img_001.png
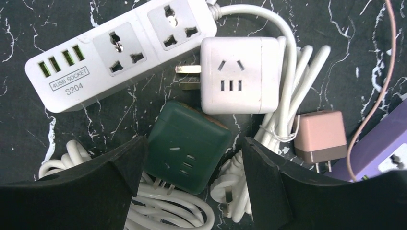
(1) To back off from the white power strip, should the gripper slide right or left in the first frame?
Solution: right
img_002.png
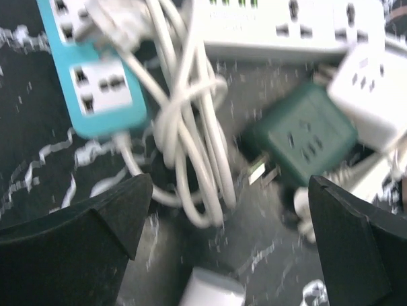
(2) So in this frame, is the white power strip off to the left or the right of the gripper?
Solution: right
